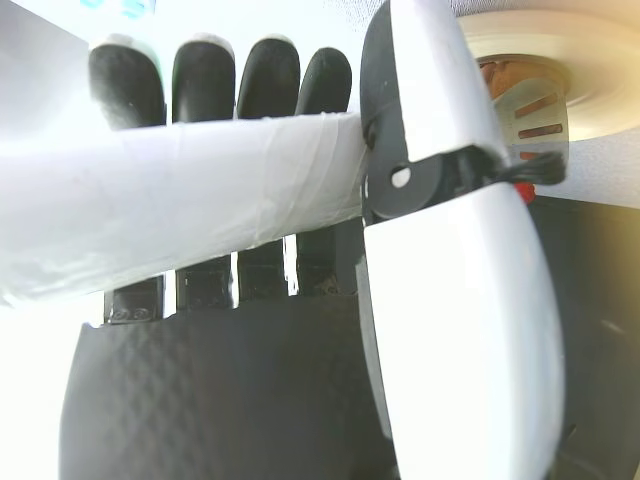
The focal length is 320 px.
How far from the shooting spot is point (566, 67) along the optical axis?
12.7cm

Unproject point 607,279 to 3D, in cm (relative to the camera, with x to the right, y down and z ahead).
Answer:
(42.2, 3.2, 45.0)

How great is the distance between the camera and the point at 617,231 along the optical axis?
1.485 feet

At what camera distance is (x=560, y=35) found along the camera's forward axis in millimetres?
109

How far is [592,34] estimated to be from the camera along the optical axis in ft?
0.346

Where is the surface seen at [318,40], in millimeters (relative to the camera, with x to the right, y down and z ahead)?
(-2, -102, 146)

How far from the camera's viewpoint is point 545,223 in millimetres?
460

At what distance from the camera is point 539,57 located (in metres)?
0.122

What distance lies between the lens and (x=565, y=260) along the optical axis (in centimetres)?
45.6

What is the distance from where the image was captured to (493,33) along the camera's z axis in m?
0.113

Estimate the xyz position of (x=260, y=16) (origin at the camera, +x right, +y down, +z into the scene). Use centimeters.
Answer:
(-2.7, -10.4, 13.3)

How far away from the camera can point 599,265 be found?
1.482ft
